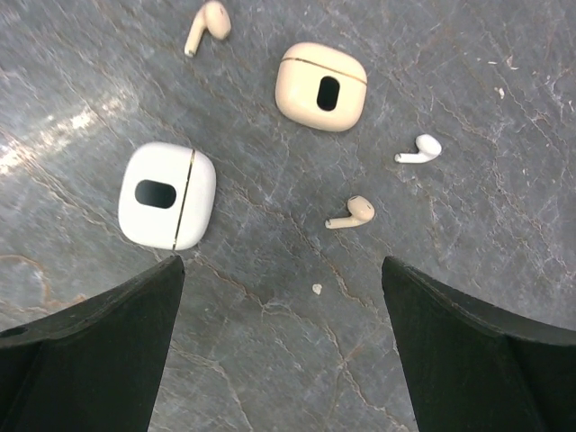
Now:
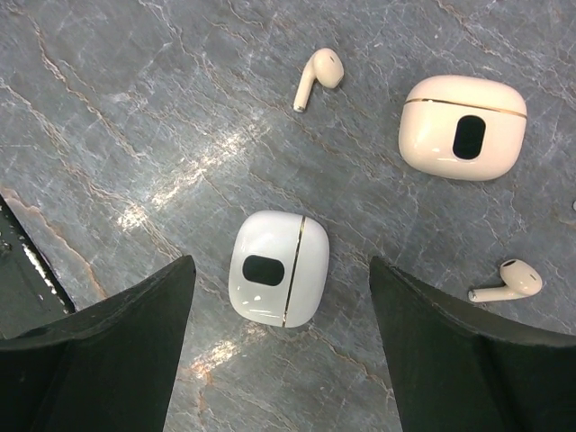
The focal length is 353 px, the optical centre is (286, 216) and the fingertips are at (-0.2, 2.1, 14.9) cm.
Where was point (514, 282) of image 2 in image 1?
[357, 211]
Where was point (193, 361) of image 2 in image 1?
[75, 294]
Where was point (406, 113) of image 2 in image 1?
[282, 69]
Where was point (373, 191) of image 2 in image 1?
[253, 135]
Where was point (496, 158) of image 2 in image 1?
[346, 113]
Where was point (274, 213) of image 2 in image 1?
[165, 145]
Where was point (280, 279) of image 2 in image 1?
[172, 202]
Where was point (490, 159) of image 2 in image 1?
[342, 114]
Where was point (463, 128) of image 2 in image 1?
[324, 86]
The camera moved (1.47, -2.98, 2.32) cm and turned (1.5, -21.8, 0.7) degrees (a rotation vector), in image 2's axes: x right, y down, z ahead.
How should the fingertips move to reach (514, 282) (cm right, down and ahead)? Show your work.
In image 1: (357, 211)
Lens distortion: small
Corrected for the turn = (357, 211) rotated by (-1.5, 21.8, -0.7) degrees = (517, 218)
Parallax in y = 218 - 282 = -64 px
Pixels from centre = 218 - 216 = 2 px
Depth = (focal length * move down - pixels from centre * move ahead) / parallax = (353 * (-2.98) - 2 * 2.32) / (-64) = (-1051.94 - 4.64) / (-64) = -1056.58 / (-64) = 16.5 cm
Right of the camera = (x - centre x) * depth / focal length = (514 - 286) * 16.5 / 353 = 10.7 cm
Down from the camera = (y - centre y) * depth / focal length = (282 - 216) * 16.5 / 353 = 3.1 cm
From the fingertips = (right, down, depth) - fingertips = (10.7, 3.1, 16.5) - (-0.2, 2.1, 14.9) = (10.9, 1.0, 1.6) cm
If I closed now, would that point be between the fingertips? no
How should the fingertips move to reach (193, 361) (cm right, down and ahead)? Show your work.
In image 1: (75, 294)
Lens distortion: small
Corrected for the turn = (75, 294) rotated by (-1.5, 21.8, -0.7) degrees = (230, 294)
Parallax in y = 294 - 361 = -67 px
Pixels from centre = 294 - 216 = 78 px
Depth = (focal length * move down - pixels from centre * move ahead) / parallax = (353 * (-2.98) - 78 * 2.32) / (-67) = (-1051.94 - 180.96) / (-67) = -1232.9 / (-67) = 18.4 cm
Right of the camera = (x - centre x) * depth / focal length = (193 - 286) * 18.4 / 353 = -4.8 cm
Down from the camera = (y - centre y) * depth / focal length = (361 - 216) * 18.4 / 353 = 7.6 cm
From the fingertips = (right, down, depth) - fingertips = (-4.8, 7.6, 18.4) - (-0.2, 2.1, 14.9) = (-4.6, 5.5, 3.5) cm
If I closed now, would that point be between the fingertips? no
